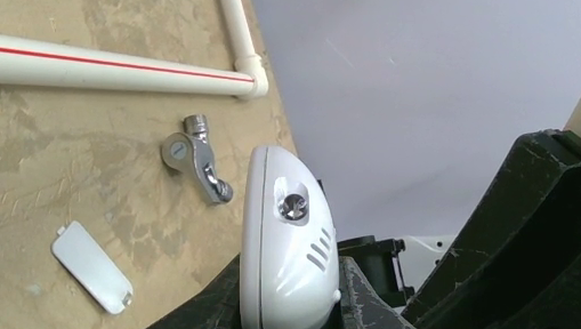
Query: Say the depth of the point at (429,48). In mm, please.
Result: 727 millimeters.
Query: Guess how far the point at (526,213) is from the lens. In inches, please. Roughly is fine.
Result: 6 inches.
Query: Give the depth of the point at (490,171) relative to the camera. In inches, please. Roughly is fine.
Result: 29 inches.
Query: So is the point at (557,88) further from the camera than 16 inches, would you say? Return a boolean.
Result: True
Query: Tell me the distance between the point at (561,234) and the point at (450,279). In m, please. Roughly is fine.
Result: 0.04 meters.
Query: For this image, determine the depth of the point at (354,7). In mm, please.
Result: 741 millimeters.
